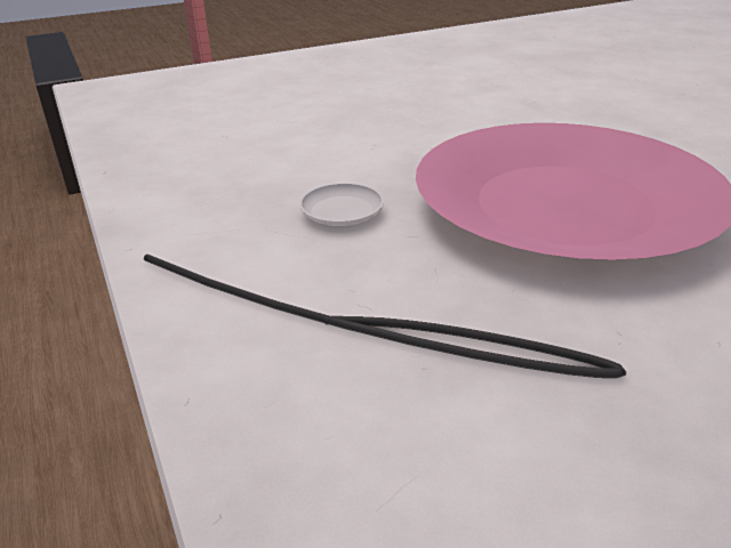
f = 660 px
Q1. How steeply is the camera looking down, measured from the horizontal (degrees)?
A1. 33 deg

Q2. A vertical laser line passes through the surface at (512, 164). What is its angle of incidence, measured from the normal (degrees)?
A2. 20 deg

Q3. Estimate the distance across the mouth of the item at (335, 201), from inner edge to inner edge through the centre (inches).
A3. 2 in

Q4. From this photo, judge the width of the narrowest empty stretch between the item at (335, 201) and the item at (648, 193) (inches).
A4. 1 in

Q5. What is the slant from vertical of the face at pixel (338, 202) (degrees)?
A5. 90 deg

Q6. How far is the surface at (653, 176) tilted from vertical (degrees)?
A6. 67 deg

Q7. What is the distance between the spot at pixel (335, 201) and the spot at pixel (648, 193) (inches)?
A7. 8 in

